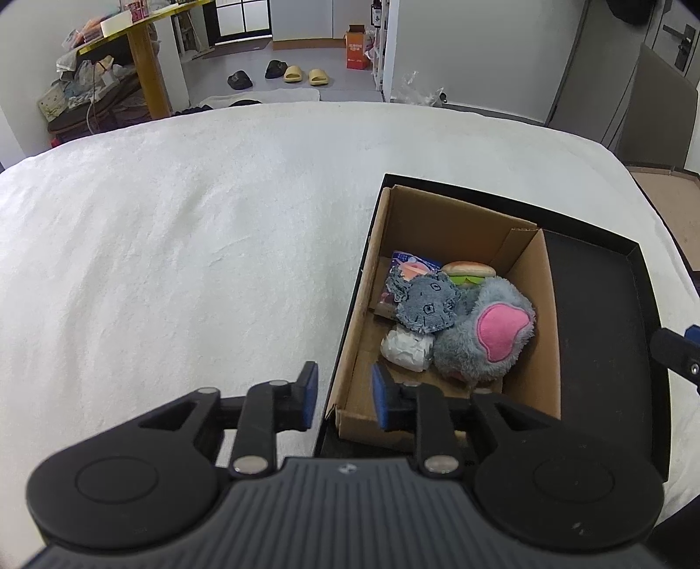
| the spot at x=121, y=335 or the spot at x=362, y=108 farther away | the spot at x=362, y=108 |
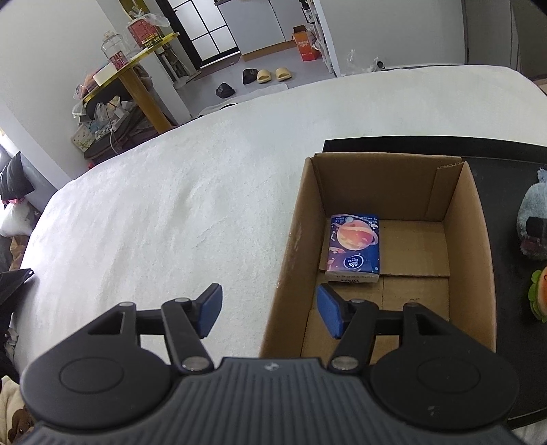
| the spot at x=248, y=344 or the spot at x=102, y=287 farther away | the spot at x=102, y=287 |
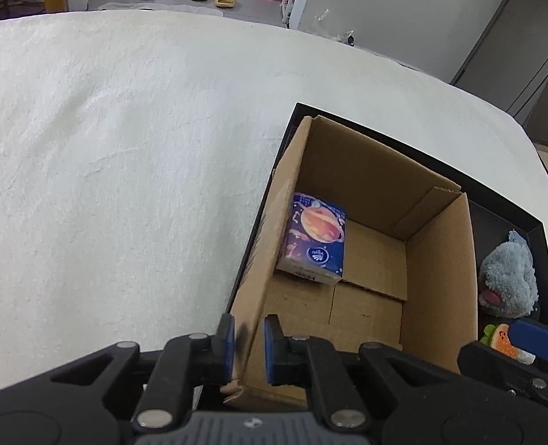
| the spot at x=165, y=361 or the spot at x=365, y=87 farther away | the spot at x=365, y=87 |
